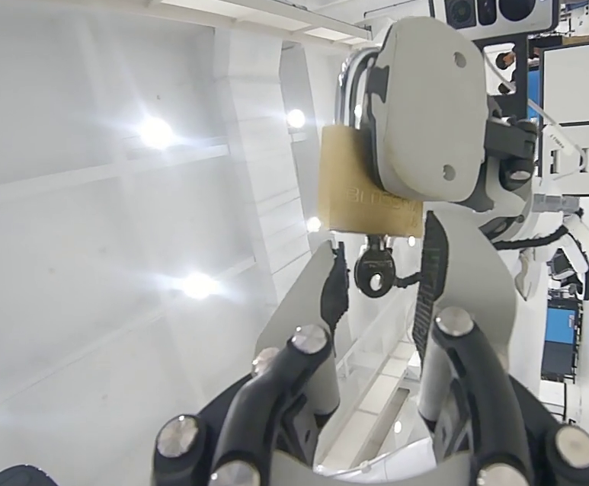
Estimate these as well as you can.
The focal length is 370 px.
- viewer distance to pixel 260,145: 13.6 ft
- pixel 123,95 depth value: 11.2 ft
- the padlock seen at 363,184 depth estimate: 0.4 ft
- pixel 176,185 vs pixel 376,182 farther: pixel 176,185
- camera depth of pixel 117,155: 11.2 ft
- camera-to-pixel 18,343 distance: 10.0 ft
- distance from camera to pixel 299,231: 15.0 ft
